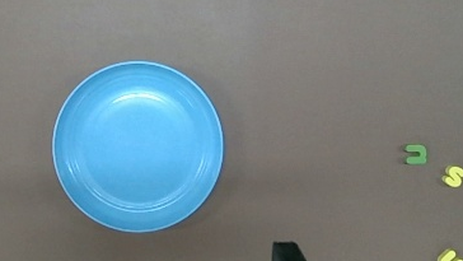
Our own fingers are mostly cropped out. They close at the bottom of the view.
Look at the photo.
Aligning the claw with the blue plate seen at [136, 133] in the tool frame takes 0.017 meters to the left and 0.055 meters down.
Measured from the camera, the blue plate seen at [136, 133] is 0.587 meters away.
